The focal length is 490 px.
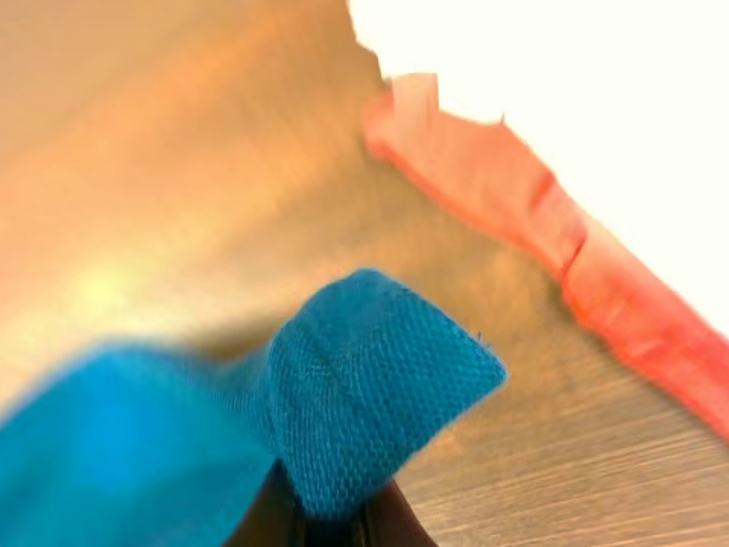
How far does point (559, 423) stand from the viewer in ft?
0.940

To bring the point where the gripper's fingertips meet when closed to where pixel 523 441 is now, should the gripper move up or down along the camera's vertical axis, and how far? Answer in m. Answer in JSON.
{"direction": "down", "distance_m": 0.063}

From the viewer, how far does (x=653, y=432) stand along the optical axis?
0.271 metres

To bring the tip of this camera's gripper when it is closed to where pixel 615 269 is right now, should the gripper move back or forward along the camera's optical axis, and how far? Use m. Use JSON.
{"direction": "forward", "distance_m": 0.176}

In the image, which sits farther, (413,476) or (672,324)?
(413,476)

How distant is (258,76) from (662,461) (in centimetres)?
37.9

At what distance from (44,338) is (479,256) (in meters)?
0.388

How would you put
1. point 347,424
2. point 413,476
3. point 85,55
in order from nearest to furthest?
point 347,424
point 413,476
point 85,55

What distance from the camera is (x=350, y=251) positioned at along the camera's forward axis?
0.346m

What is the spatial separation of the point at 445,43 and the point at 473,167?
0.278 ft

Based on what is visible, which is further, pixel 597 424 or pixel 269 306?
pixel 269 306

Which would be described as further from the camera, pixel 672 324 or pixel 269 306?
pixel 269 306

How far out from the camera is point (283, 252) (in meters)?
0.363

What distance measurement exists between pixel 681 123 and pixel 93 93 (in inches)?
17.66

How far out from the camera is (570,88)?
0.281 m

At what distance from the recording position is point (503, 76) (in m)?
0.306

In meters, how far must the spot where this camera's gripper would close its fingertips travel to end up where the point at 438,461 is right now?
0.230

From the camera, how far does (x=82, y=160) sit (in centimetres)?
45.1

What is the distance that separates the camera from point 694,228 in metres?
0.252

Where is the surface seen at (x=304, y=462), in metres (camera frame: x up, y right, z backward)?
(-0.029, -0.009, -0.075)

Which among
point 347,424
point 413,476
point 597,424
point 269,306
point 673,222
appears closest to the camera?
point 347,424

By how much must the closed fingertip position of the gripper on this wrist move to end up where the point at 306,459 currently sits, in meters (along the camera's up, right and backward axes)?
(0.006, -0.004, 0.019)

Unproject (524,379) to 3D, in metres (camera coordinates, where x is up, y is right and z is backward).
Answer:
(-0.062, 0.094, -0.296)

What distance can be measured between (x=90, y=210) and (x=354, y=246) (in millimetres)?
264

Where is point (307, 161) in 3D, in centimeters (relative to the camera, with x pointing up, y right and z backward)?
(8.4, -4.3, -36.8)

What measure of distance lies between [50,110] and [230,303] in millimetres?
256

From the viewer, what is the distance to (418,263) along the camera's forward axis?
1.076 ft
